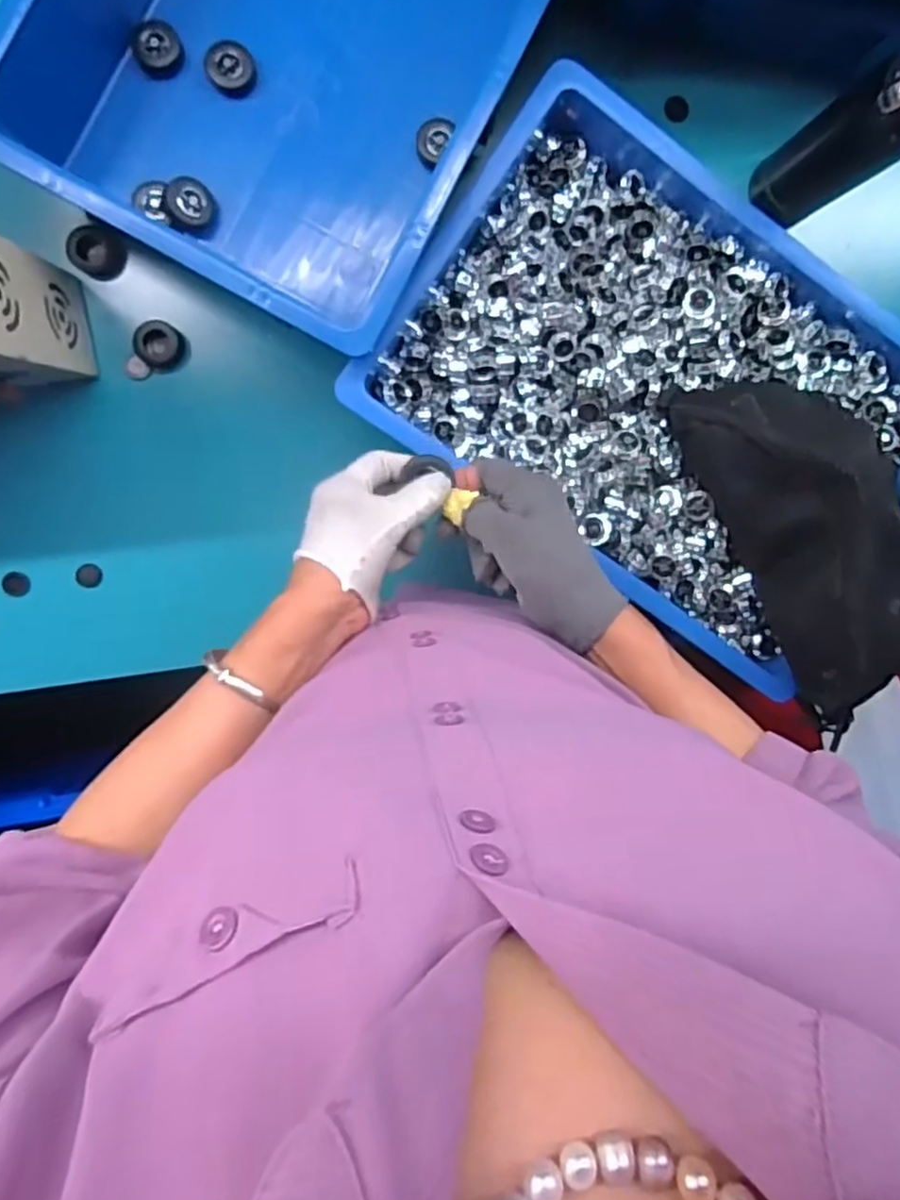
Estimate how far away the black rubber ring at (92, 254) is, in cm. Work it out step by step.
Opposite edges: (68, 235), (125, 267)
Real span ≈ 5.5 cm
Apparent span = sqrt((125 - 68)^2 + (267 - 235)^2) = 65 px
Focal length ≈ 710 px
Depth = focal length * real span / apparent span = 710 * 5.5 / 65 = 60.1 cm
